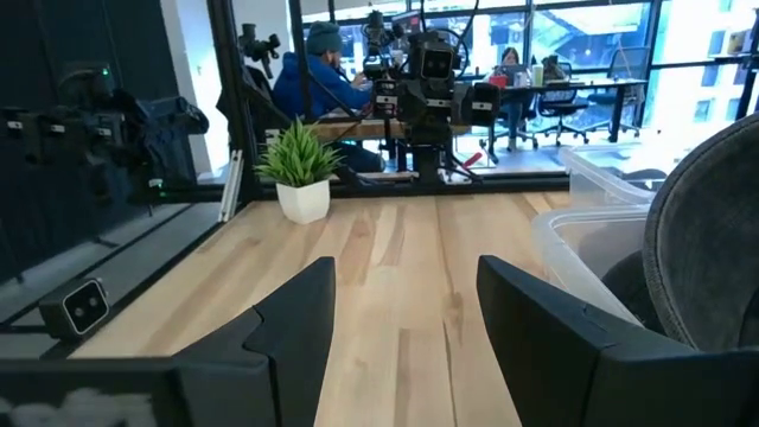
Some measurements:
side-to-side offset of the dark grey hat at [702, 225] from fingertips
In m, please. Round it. I'd say 0.12 m right.
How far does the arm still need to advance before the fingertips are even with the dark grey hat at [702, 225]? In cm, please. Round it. Roughly 4 cm ahead of the tips.
